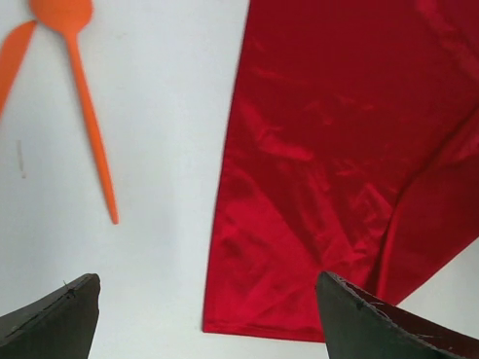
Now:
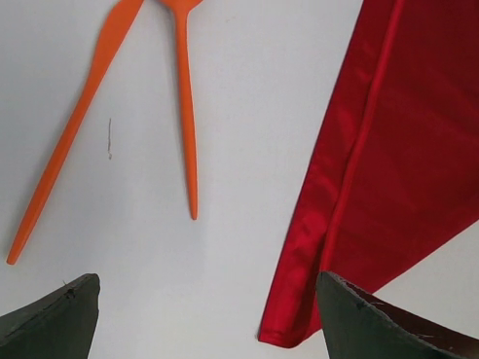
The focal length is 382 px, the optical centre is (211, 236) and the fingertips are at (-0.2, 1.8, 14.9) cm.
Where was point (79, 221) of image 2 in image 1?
[1, 240]
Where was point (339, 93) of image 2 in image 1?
[239, 90]
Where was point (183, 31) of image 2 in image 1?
[75, 51]
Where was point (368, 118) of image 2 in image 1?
[272, 109]
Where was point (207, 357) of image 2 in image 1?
[153, 354]
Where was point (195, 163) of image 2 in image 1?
[108, 172]
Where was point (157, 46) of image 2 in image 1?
[53, 68]
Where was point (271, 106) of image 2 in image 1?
[174, 109]
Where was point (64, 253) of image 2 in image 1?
out of view
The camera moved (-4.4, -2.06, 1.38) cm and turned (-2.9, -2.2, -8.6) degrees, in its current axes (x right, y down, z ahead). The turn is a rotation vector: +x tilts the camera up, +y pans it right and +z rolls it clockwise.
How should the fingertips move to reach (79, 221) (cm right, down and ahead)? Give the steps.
Match in image 1: (1, 240)
Lens distortion: small
With the camera's turn undone = (1, 240) rotated by (2.9, 2.2, 8.6) degrees = (22, 191)
Shift in x = 22 − 79 = -57 px
Pixels from centre = 22 − 211 = -189 px
Depth = (focal length × move right − pixels from centre × move ahead) / shift = (382 × (-4.4) − (-189) × 1.38) / (-57) = (-1680.8 − (-260.82)) / (-57) = -1419.98 / (-57) = 24.9 cm
Right of the camera = (x − centre x) × depth / focal length = (79 − 211) × 24.9 / 382 = -8.6 cm
Down from the camera = (y − centre y) × depth / focal length = (221 − 236) × 24.9 / 382 = -1.0 cm
Offset = (right, down, depth) − fingertips = (-8.6, -1.0, 24.9) − (-0.2, 1.8, 14.9) = (-8.4, -2.8, 10.0) cm
Is that point where the fingertips would close? no
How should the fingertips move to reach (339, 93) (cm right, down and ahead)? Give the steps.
Match in image 1: (239, 90)
Lens distortion: small
With the camera's turn undone = (239, 90) rotated by (2.9, 2.2, 8.6) degrees = (278, 74)
Shift in x = 278 − 339 = -61 px
Pixels from centre = 278 − 211 = 67 px
Depth = (focal length × move right − pixels from centre × move ahead) / shift = (382 × (-4.4) − 67 × 1.38) / (-61) = (-1680.8 − 92.46) / (-61) = -1773.26 / (-61) = 29.1 cm
Right of the camera ≈ 9.8 cm
Down from the camera ≈ -11.0 cm
Offset = (right, down, depth) − fingertips = (9.8, -11.0, 29.1) − (-0.2, 1.8, 14.9) = (10.0, -12.8, 14.2) cm
Is that point where the fingertips would close? no
